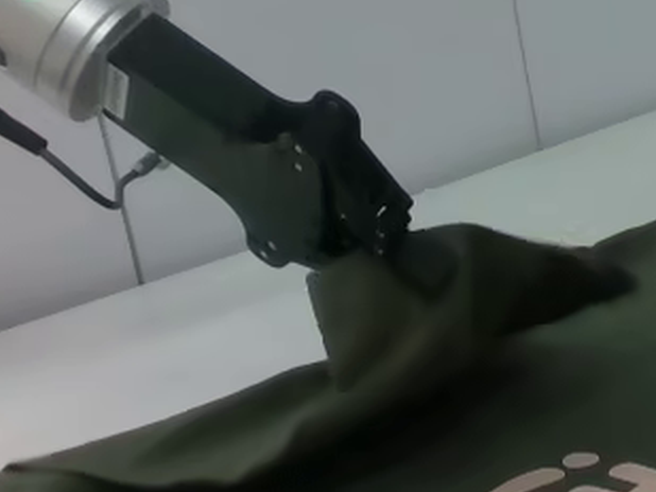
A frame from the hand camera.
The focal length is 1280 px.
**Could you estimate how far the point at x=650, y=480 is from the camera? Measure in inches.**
17.6 inches

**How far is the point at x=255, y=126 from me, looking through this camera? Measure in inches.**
19.9 inches

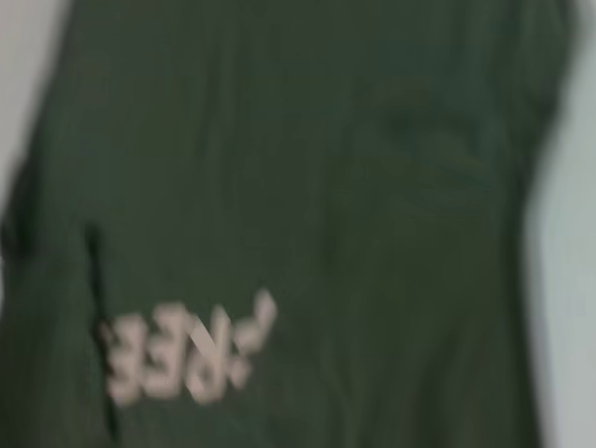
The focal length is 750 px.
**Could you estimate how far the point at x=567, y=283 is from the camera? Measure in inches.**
11.9 inches

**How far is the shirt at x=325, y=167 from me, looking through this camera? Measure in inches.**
16.6 inches

